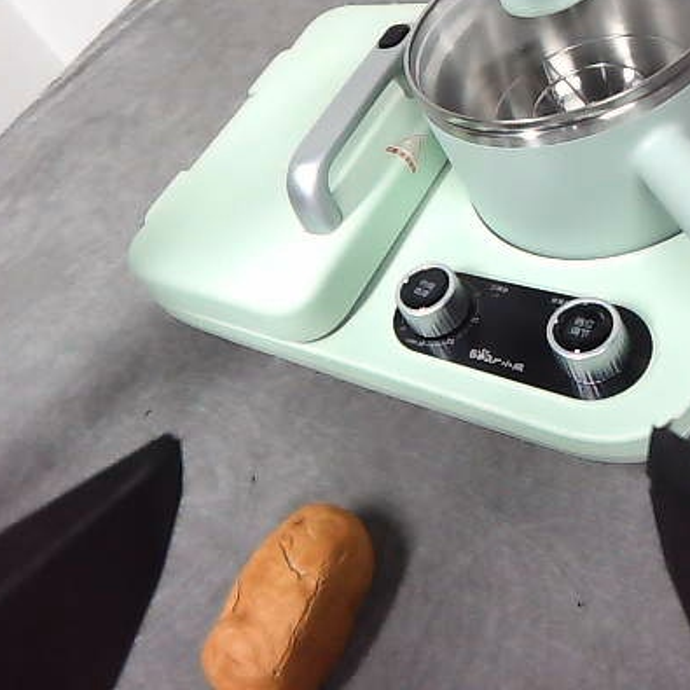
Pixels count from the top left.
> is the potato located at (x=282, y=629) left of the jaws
Yes.
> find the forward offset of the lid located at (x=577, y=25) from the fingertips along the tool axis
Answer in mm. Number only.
278
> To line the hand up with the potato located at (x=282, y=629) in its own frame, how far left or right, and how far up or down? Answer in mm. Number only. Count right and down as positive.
-57, 195
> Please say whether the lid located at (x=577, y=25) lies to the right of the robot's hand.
Yes.
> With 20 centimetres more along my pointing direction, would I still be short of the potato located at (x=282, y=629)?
No.
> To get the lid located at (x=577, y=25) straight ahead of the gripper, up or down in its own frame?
up
